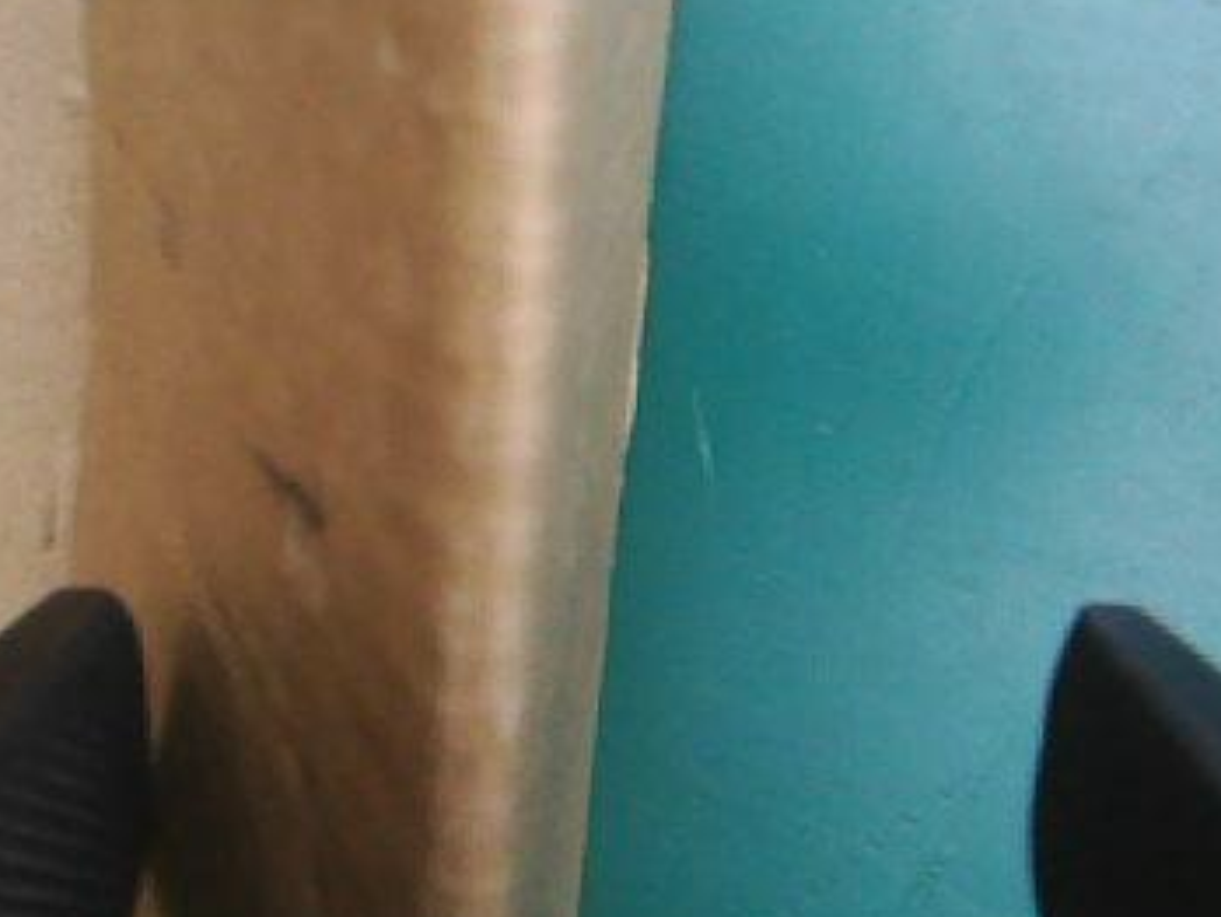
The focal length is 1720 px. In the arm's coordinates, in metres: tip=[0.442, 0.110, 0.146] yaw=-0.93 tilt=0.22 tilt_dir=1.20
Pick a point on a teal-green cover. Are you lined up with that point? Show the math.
Teal-green cover: pixel (1184, 169)
Going straight down, the gripper lands at: (595, 719)
Offset right in the image ~ 0.049 m
Offset up in the image ~ 0.034 m
Image right, in the arm's axes = (cos(yaw), sin(yaw)) = (cos(-0.93), sin(-0.93)) = (0.598, -0.802)
Image up, in the arm's axes = (-sin(yaw), cos(yaw)) = (0.802, 0.598)
Move = offset right * image right + offset up * image up = 0.049 * (0.598, -0.802) + 0.034 * (0.802, 0.598) = (0.057, -0.019) m
New position = tip + move = (0.442, 0.110) + (0.057, -0.019) = (0.499, 0.091) m
Distance to move = sqrt(0.057**2 + (-0.019)**2) = 0.060 m
Lined up (within 0.02 m)? 0.060 >= 0.02, so no
